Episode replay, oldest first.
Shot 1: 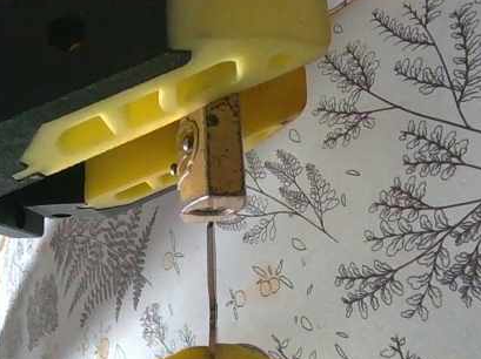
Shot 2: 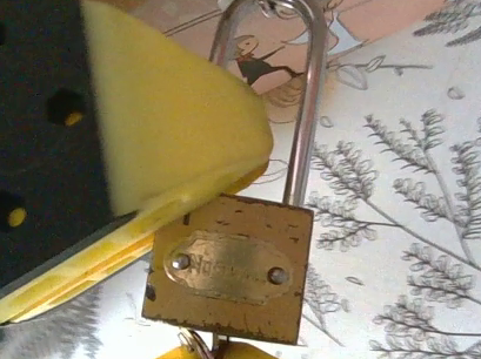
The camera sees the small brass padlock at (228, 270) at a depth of 82 millimetres.
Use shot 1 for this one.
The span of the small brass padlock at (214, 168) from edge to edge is 13 millimetres.
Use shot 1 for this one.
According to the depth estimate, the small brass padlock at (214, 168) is 87 millimetres from the camera.
